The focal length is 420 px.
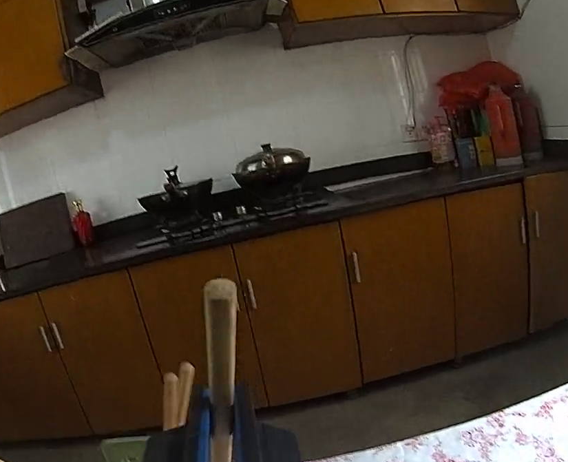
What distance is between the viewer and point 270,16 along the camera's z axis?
1.69m

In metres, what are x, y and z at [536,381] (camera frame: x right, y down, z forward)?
(1.004, 0.527, 1.354)

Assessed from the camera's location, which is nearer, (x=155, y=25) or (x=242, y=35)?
(x=155, y=25)

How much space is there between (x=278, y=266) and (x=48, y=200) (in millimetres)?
1180

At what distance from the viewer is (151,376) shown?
144.0 centimetres

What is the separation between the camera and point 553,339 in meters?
1.59

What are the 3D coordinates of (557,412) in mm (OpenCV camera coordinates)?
(363, 210, 425)

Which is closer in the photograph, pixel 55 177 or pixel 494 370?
pixel 494 370

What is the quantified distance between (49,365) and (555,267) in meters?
2.11

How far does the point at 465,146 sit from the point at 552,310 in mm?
824

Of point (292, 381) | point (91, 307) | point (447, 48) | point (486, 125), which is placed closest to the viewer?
point (91, 307)

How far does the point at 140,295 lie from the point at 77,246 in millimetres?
662

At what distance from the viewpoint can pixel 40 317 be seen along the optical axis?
1357mm

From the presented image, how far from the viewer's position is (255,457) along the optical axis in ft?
0.26

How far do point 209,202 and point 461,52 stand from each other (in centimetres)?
150.4

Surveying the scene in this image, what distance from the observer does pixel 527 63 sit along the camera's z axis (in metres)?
1.67

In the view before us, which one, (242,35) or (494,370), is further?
(242,35)

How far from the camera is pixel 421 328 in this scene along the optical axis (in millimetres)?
1516

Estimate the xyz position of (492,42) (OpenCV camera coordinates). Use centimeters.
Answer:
(112.0, -101.9, 188.5)

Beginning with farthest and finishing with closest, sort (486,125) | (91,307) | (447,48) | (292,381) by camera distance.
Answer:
(447,48) > (486,125) > (292,381) > (91,307)

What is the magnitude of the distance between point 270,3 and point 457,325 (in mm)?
1436

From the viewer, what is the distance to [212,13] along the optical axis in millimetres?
1467

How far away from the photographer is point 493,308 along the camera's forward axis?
1.53 metres
